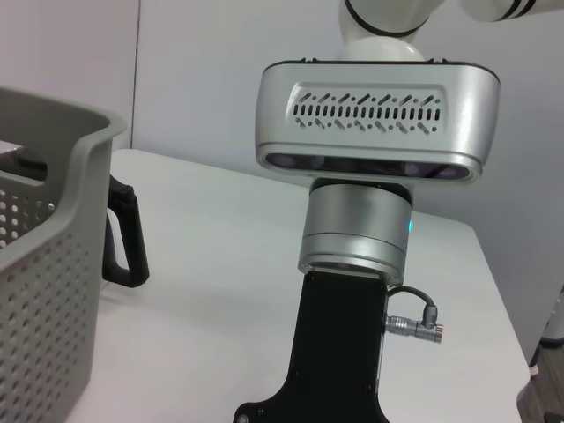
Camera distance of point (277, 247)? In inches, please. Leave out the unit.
25.5

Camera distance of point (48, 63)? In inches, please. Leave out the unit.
26.2

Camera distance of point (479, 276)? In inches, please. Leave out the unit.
26.4

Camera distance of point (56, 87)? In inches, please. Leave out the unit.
27.3

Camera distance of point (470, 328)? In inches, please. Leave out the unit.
21.7

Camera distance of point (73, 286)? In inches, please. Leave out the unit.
12.3

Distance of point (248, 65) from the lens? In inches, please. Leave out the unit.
33.1

